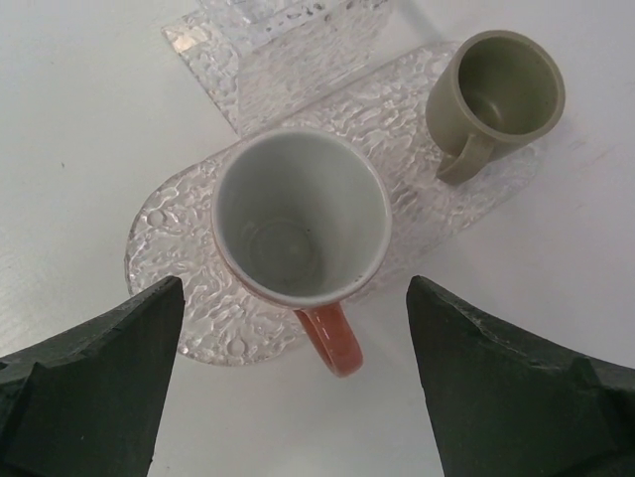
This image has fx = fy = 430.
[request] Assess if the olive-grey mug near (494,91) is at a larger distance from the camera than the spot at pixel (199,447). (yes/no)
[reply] yes
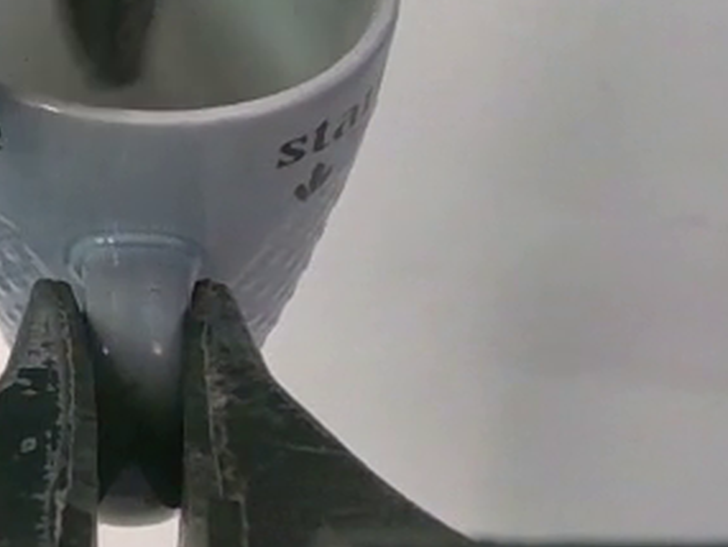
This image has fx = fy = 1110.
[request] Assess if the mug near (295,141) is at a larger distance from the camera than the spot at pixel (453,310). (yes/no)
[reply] no
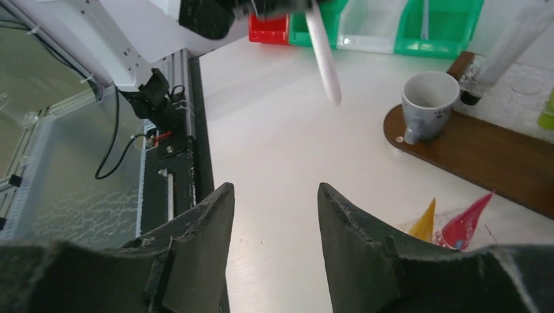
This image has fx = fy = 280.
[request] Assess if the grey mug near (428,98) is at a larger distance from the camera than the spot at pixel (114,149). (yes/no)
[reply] no
